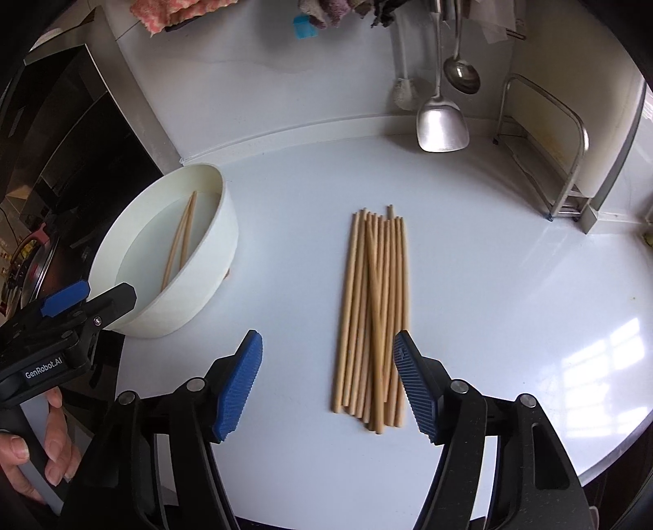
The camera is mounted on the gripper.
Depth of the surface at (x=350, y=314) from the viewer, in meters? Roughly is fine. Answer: 0.25 meters
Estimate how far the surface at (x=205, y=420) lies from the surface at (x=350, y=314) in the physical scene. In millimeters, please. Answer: 197 millimeters
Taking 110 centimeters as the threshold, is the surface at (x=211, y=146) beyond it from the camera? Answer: no
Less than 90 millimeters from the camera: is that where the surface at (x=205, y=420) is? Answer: yes
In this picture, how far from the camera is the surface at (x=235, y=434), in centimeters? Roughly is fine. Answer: 21 centimeters
